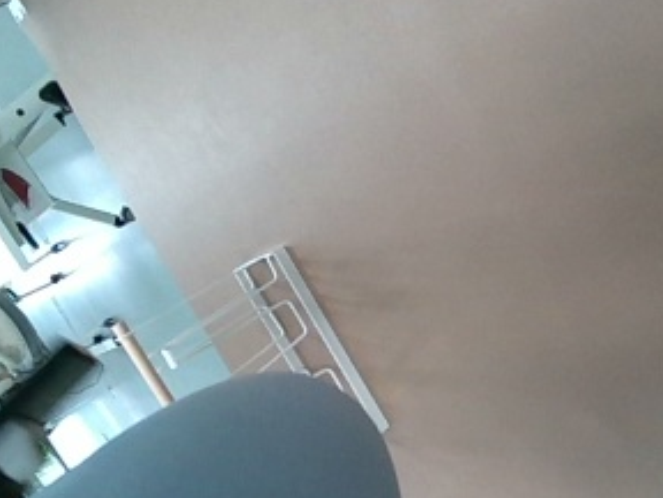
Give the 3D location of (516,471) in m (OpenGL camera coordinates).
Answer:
(0.172, -0.206, -0.799)

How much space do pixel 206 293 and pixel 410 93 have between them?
65.8 centimetres

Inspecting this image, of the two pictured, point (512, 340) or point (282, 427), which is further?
point (512, 340)

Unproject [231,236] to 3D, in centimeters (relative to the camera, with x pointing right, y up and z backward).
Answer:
(-11.3, 1.3, -107.4)

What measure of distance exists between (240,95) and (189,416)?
2.413 ft

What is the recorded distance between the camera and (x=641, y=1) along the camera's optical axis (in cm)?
45.5

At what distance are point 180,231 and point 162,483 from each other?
1.087m

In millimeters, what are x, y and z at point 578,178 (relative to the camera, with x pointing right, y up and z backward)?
(156, 44, -554)

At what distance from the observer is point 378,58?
666mm

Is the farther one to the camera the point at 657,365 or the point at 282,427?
the point at 657,365

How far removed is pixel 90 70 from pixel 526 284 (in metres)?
0.712

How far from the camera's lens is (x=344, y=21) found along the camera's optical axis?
0.679m

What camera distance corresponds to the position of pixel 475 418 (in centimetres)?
81.8

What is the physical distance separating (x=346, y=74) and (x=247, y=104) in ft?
0.601

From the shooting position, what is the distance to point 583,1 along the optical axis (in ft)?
1.596

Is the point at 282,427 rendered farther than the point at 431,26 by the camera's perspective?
No

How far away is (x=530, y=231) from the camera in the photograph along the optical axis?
61.8 centimetres

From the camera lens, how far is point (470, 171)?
64.1 centimetres

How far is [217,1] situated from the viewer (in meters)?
0.821

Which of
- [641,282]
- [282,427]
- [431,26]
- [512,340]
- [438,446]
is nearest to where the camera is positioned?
[282,427]

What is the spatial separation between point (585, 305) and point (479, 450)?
28.2 cm

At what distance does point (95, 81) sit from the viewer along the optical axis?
116.8 centimetres

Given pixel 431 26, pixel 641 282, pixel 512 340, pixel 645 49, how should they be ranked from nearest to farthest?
pixel 645 49, pixel 641 282, pixel 431 26, pixel 512 340
